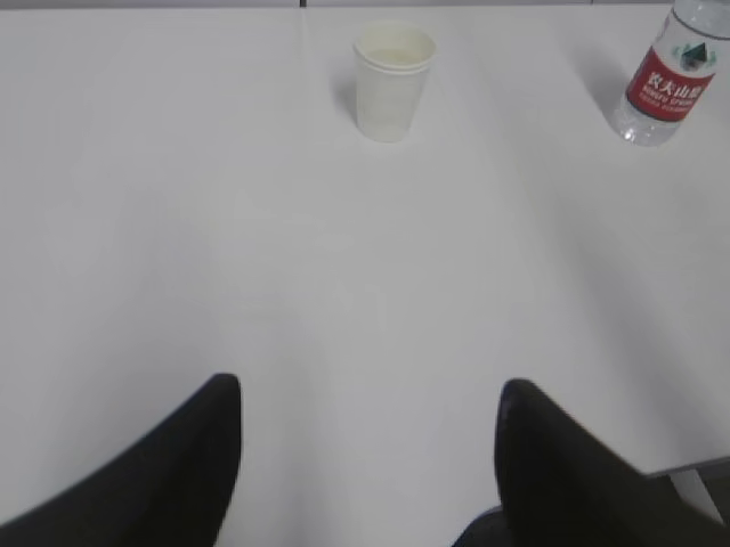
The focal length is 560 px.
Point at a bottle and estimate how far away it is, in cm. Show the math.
Location: (668, 82)
Opposite edges: (646, 52), (708, 87)
Size in pixels = sqrt((708 - 646)^2 + (87 - 52)^2) = 71 px
Real size: about 6.1 cm
Distance from the camera = focal length * real size / size in pixels = 560 * 6.1 / 71 = 48.1 cm
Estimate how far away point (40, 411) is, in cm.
34.2
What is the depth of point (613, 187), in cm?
52.0
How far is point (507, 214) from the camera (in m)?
0.485
